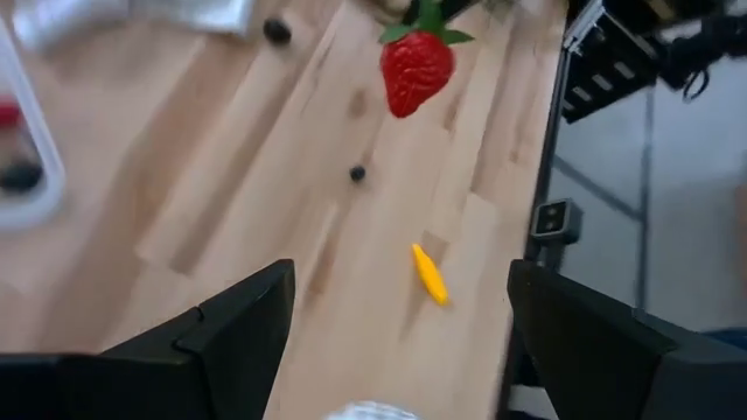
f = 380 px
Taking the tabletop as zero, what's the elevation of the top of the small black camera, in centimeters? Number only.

6.3

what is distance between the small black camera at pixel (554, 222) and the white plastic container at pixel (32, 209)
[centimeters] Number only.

48.4

